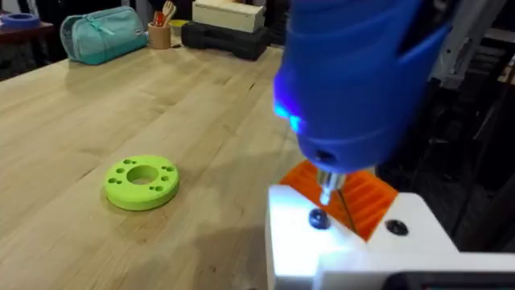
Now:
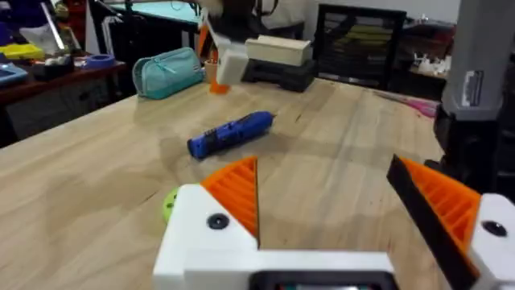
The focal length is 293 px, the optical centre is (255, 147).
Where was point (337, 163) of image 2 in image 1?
[293, 131]
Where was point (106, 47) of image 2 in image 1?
[28, 6]
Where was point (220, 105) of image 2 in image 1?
[168, 72]
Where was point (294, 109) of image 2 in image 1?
[248, 77]
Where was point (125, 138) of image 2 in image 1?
[55, 107]
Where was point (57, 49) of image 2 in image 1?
out of view
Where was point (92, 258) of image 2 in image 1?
[17, 246]
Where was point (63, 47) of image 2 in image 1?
out of view
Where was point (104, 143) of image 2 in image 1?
[27, 114]
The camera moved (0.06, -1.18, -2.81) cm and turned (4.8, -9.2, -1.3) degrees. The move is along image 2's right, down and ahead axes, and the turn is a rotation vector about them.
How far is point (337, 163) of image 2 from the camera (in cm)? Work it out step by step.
In image 1: (293, 131)
Lens distortion: small
Corrected for the turn = (293, 131) rotated by (-4.8, 9.2, 1.3) degrees = (342, 157)
Disparity in y = 157 - 163 = -6 px, too small to triangulate
Depth by eye ≈ 55.9 cm
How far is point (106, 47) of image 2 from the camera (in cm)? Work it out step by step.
In image 1: (28, 6)
Lens distortion: small
Corrected for the turn = (28, 6) rotated by (-4.8, 9.2, 1.3) degrees = (104, 43)
Disparity in y = 43 - 47 = -4 px, too small to triangulate
Depth by eye ≈ 220.7 cm
